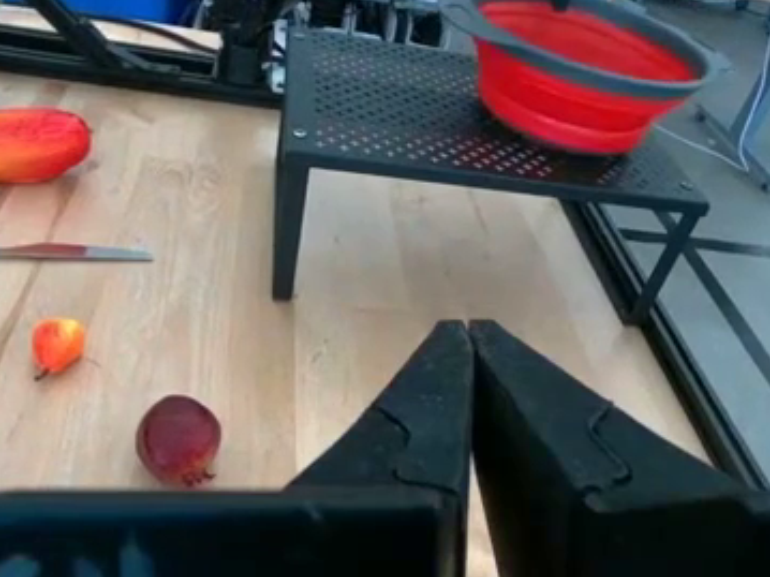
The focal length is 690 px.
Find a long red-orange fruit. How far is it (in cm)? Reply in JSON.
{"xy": [18, 142], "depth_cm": 55.0}
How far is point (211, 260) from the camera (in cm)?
55.3
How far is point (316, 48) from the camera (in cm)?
58.9
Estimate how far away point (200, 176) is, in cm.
64.0
